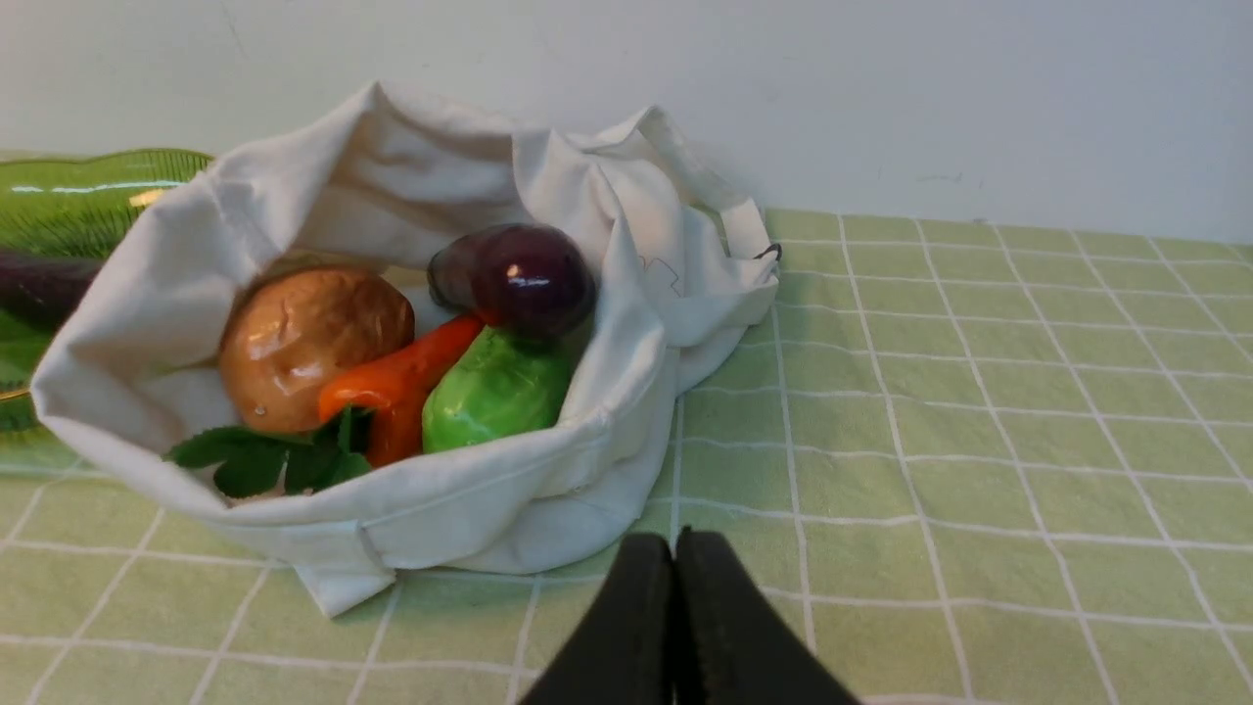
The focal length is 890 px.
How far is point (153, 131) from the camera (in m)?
0.584
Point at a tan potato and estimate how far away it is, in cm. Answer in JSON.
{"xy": [324, 319], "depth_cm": 33.6}
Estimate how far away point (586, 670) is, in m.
0.082
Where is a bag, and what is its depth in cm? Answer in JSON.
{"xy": [411, 169], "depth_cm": 35.7}
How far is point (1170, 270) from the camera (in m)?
0.543
